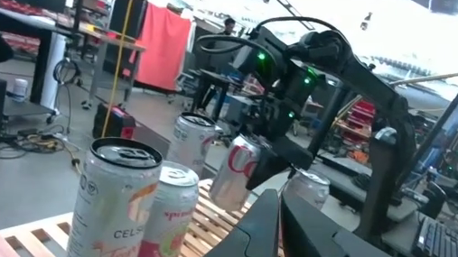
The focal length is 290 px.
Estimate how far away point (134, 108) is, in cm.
455.0
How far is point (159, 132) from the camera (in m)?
4.01
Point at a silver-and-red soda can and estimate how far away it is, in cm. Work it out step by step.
Location: (229, 193)
Opposite edges: (221, 208), (254, 139)
Apparent size = sqrt((254 - 221)^2 + (208 - 139)^2) = 76 px
Actual size ≈ 12.5 cm
Distance = focal length * actual size / apparent size = 290 * 12.5 / 76 = 47.7 cm
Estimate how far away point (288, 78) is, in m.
0.46
